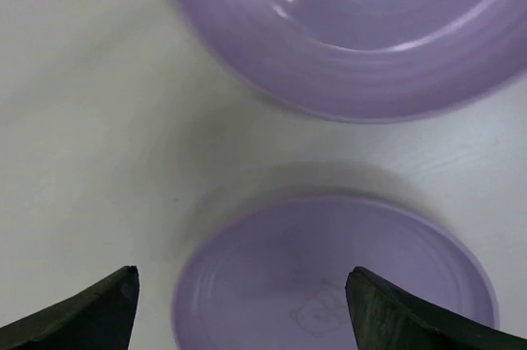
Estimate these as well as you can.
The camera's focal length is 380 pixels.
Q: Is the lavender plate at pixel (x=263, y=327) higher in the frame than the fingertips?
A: No.
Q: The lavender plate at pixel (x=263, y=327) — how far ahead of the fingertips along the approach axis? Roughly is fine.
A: 4 cm more.
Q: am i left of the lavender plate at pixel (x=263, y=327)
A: yes
